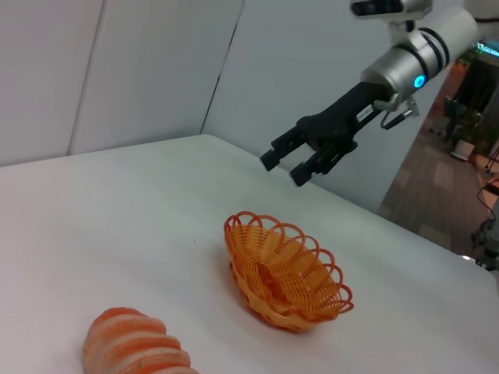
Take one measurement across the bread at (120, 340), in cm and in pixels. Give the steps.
Actual size ≈ 6.0 cm
Endpoints: (85, 340), (178, 340)
Size in pixels = 178 − 85 = 93 px
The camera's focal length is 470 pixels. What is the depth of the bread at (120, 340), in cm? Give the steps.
Depth = focal length × actual size / size in pixels = 470 × 6.0 / 93 = 30.3 cm
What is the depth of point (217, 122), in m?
0.97
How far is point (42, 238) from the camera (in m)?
0.43
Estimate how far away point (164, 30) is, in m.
0.71
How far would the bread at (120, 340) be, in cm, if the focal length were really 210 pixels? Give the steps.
Depth = focal length × actual size / size in pixels = 210 × 6.0 / 93 = 13.5 cm
